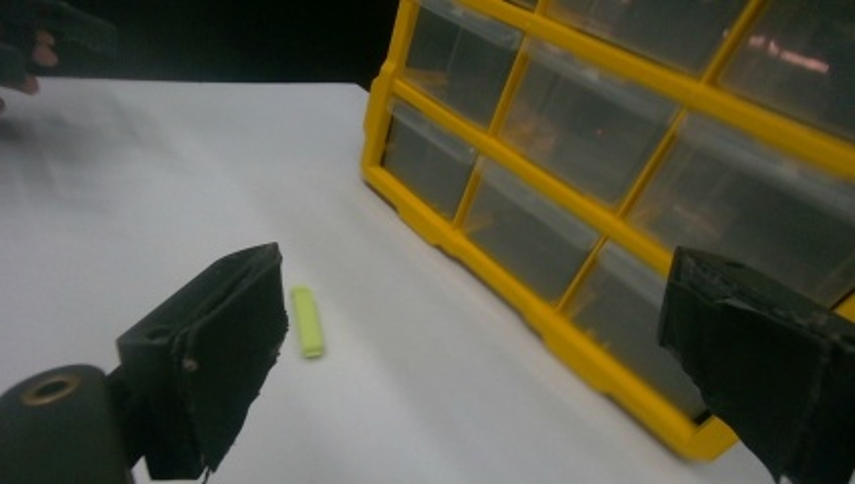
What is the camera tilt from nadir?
around 55 deg
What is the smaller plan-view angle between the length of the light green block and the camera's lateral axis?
around 69 deg
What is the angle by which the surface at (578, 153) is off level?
around 89 deg
